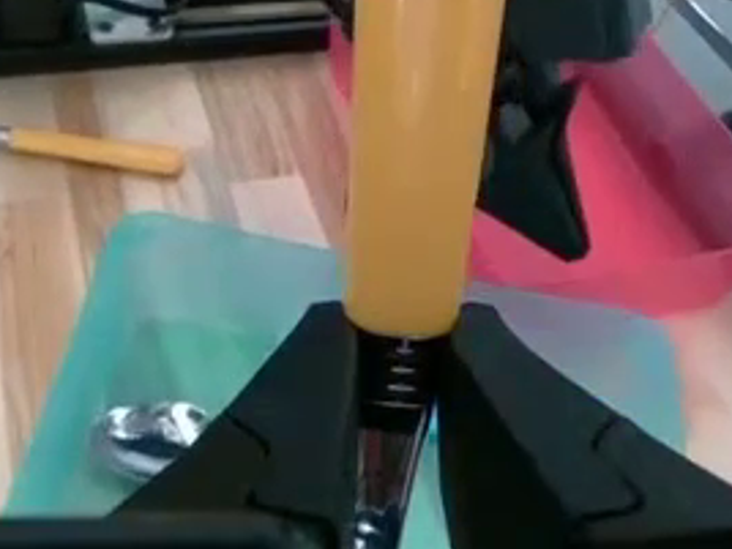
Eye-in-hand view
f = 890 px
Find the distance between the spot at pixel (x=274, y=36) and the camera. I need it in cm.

Depth: 56.4 cm.

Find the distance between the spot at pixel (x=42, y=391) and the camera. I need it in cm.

Depth: 40.2 cm.

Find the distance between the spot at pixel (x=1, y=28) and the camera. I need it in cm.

Depth: 49.6 cm.

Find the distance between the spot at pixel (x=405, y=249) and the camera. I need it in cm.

Depth: 9.5 cm.

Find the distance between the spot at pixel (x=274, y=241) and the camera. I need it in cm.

Depth: 48.0 cm.

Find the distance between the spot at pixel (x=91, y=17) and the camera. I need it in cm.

Depth: 52.6 cm.

